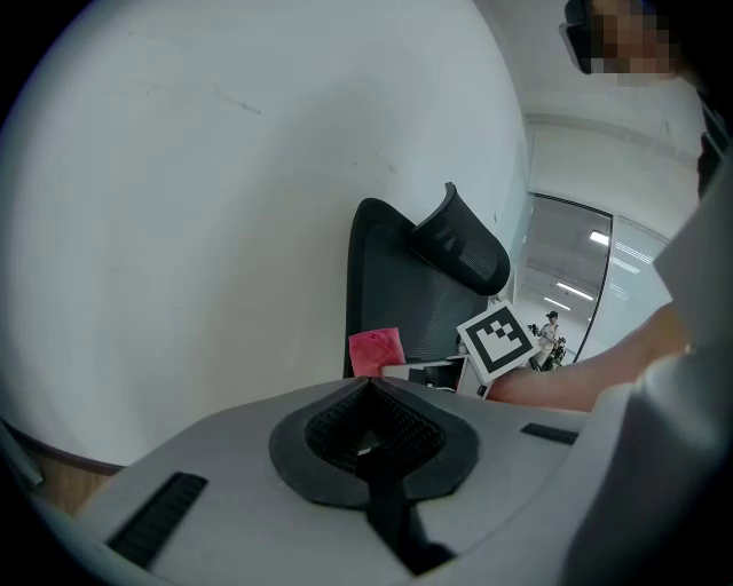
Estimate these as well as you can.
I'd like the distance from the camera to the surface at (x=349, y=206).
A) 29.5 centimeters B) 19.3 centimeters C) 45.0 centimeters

A

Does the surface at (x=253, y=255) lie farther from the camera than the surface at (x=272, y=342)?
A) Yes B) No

B

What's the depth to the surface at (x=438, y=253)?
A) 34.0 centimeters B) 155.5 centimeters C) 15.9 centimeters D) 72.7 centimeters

A

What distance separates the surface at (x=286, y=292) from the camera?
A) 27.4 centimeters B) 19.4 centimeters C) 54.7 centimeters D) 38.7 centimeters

A

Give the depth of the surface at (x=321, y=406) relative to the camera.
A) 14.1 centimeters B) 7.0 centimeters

B

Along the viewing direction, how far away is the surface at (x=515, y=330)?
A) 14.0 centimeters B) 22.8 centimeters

A

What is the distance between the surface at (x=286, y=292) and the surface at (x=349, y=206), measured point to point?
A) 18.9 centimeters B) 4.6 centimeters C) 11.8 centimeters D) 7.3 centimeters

A

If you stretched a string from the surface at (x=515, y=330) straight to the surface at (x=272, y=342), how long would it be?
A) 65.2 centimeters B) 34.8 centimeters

B

